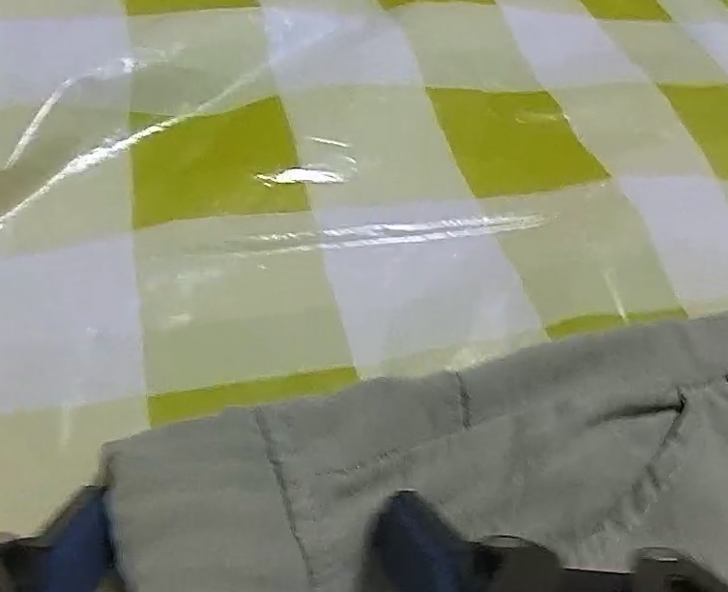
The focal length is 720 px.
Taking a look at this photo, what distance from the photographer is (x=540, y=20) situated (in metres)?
0.318

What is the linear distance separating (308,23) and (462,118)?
0.262ft

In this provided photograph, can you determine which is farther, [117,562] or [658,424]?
[658,424]

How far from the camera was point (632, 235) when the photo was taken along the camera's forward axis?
0.232 metres

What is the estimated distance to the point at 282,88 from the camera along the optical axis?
258 millimetres

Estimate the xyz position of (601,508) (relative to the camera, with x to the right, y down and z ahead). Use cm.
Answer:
(5.7, 4.8, 15.8)

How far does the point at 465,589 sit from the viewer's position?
0.331 ft

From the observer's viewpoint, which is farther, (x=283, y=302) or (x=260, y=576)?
(x=283, y=302)

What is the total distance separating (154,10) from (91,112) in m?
0.070

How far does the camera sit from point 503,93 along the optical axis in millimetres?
275

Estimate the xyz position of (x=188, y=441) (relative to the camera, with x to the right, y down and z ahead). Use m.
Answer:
(-0.038, 0.032, 0.152)

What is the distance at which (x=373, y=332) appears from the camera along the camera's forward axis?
0.196m

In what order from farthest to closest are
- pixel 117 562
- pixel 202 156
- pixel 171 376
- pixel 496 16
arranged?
pixel 496 16 → pixel 202 156 → pixel 171 376 → pixel 117 562

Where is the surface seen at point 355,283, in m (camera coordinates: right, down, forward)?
(-0.002, -0.003, 0.206)

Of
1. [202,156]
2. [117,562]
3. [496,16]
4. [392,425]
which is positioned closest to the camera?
[117,562]

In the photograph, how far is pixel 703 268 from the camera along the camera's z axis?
22.7 cm

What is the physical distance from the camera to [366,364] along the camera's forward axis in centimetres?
18.9

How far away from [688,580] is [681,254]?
0.161 metres

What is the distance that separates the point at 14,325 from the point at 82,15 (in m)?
0.143

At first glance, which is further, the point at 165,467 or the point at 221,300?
the point at 221,300

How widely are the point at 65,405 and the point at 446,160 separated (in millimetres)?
148

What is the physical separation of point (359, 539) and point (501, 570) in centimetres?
5.7

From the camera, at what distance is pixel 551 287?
21.2cm
